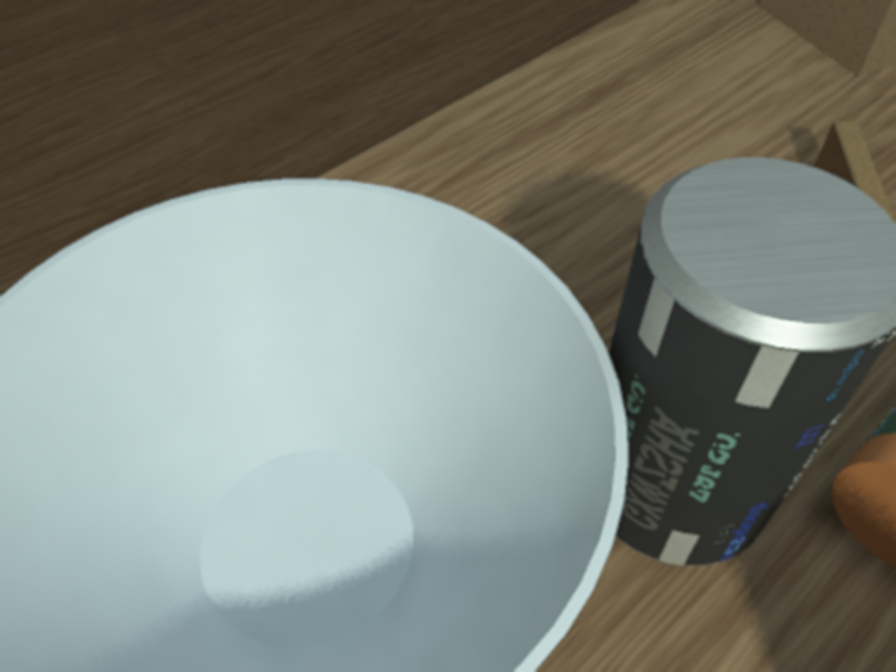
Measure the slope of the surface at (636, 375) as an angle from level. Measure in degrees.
roughly 90 deg
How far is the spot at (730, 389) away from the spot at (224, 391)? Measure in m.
roughly 0.168 m
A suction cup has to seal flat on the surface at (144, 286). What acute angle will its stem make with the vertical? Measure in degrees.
roughly 57 deg
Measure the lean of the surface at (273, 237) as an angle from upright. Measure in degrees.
roughly 33 deg
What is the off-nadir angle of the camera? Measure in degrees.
roughly 40 deg
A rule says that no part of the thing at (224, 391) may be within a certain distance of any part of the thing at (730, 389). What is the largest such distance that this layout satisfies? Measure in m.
roughly 0.004 m
